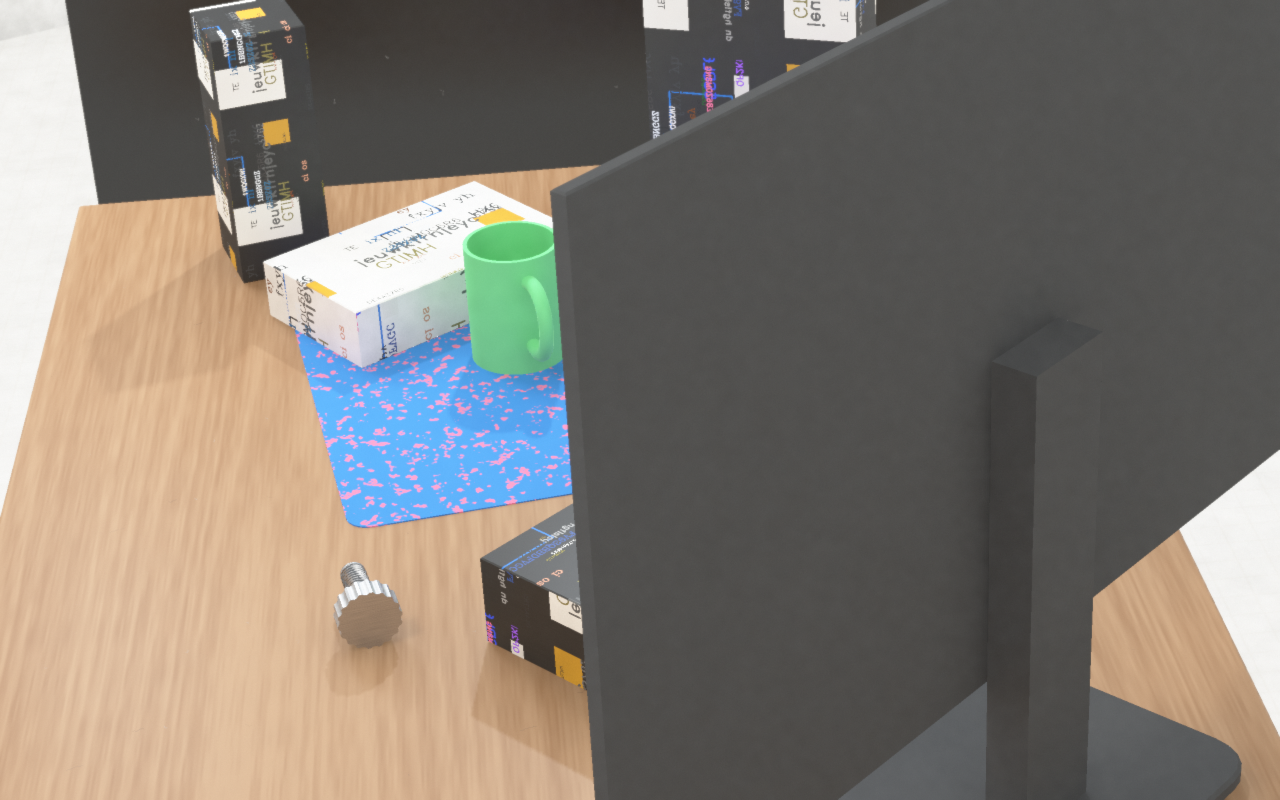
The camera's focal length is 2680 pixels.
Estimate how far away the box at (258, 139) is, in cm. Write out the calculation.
Real span ≈ 8.2 cm
Edge pixels: (209, 146), (316, 131)
Span in the image = √((316 − 209)² + (146 − 131)²) = 108 px
Distance = focal length × real span ÷ span in the image = 2680 × 8.2 ÷ 108 = 203.5 cm
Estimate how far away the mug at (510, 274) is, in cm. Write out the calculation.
Real span ≈ 10.9 cm
Edge pixels: (506, 221), (518, 374)
Span in the image = √((518 − 506)² + (374 − 221)²) = 153 px
Distance = focal length × real span ÷ span in the image = 2680 × 10.9 ÷ 153 = 190.9 cm
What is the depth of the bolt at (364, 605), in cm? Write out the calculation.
Real span ≈ 3.9 cm
Edge pixels: (341, 636), (382, 584)
Span in the image = √((382 − 341)² + (636 − 584)²) = 66 px
Distance = focal length × real span ÷ span in the image = 2680 × 3.9 ÷ 66 = 158.4 cm
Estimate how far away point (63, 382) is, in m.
1.869
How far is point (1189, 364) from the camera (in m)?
1.398
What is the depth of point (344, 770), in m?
1.458
